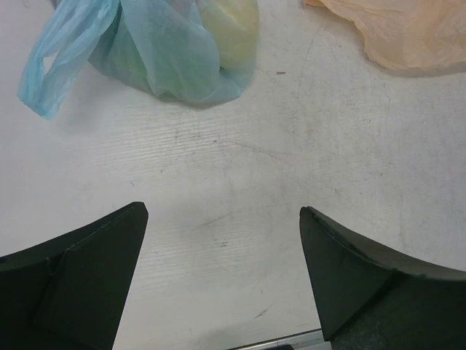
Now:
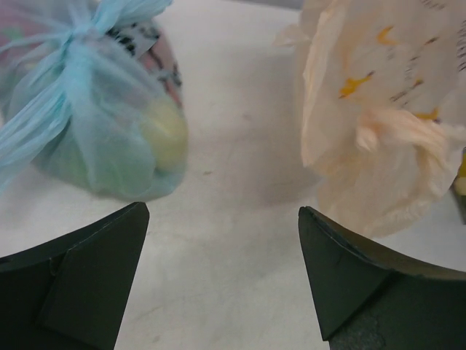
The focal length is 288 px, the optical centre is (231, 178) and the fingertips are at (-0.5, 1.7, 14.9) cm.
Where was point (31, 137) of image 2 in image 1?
[83, 29]
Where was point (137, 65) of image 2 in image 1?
out of view
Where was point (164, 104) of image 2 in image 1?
out of view
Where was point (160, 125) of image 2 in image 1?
[225, 9]
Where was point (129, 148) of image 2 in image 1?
[189, 41]
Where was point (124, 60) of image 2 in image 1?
out of view
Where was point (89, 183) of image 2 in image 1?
[149, 86]
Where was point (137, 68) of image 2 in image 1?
out of view
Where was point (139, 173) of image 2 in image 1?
[202, 73]
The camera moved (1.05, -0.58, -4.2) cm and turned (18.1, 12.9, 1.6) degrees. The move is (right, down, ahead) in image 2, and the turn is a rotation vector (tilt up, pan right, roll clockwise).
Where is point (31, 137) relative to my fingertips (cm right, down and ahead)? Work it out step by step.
Match in image 1: (83, 29)
Lens distortion: small
With the camera's turn undone = (83, 29) rotated by (-18.1, -12.9, -1.6) degrees = (8, 123)
Disparity in x = 8 − 31 = -23 px
Pixels from centre = 8 − 231 = -223 px
Depth = (focal length × move right − pixels from centre × move ahead) ÷ disparity = (288 × 1.05 − (-223) × (-4.2)) ÷ (-23) = (302.4 − 936.6) ÷ (-23) = -634.2 ÷ (-23) = 27.6 cm
Right of the camera ≈ -19.5 cm
Down from the camera ≈ -4.0 cm
From the fingertips = (right, down, depth) − fingertips = (-19.5, -4.0, 27.6) − (-0.5, 1.7, 14.9) = (-19.0, -5.7, 12.7) cm
Between the fingers? no
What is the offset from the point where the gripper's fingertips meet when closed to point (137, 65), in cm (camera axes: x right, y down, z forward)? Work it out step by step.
Match in image 1: out of view, so can't triangulate
Depth ≈ 32.9 cm
Right of the camera ≈ -10.9 cm
Down from the camera ≈ -13.0 cm
From the fingertips = (right, down, depth) − fingertips = (-10.9, -13.0, 32.9) − (-0.5, 1.7, 14.9) = (-10.4, -14.7, 18.0) cm
Between the fingers? no
